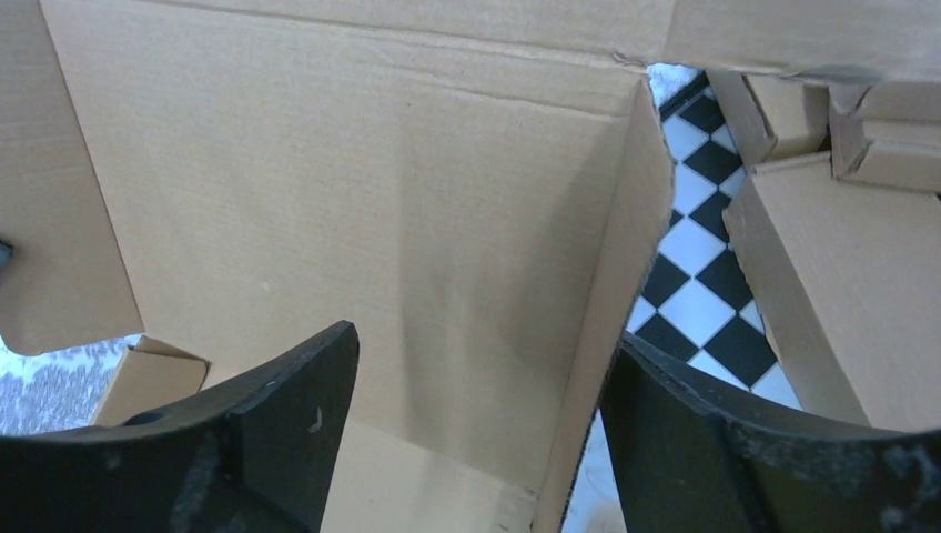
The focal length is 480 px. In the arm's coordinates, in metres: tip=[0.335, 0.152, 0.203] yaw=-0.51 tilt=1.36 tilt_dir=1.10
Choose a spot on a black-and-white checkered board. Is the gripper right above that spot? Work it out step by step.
Black-and-white checkered board: at (694, 317)
Where the gripper would land: (517, 414)
Offset right in the image ≈ 0.115 m
Offset up in the image ≈ 0.069 m
Image right, in the arm's axes = (cos(yaw), sin(yaw)) = (cos(-0.51), sin(-0.51)) = (0.873, -0.488)
Image up, in the arm's axes = (-sin(yaw), cos(yaw)) = (0.488, 0.873)
Move = offset right × image right + offset up × image up = 0.115 × (0.873, -0.488) + 0.069 × (0.488, 0.873) = (0.134, 0.004) m
Target = tip + move = (0.335, 0.152) + (0.134, 0.004) = (0.469, 0.156) m
Length of the move = √(0.134² + 0.004²) = 0.134 m
Lined up (within 0.02 m)? 0.134 ≥ 0.02, so no
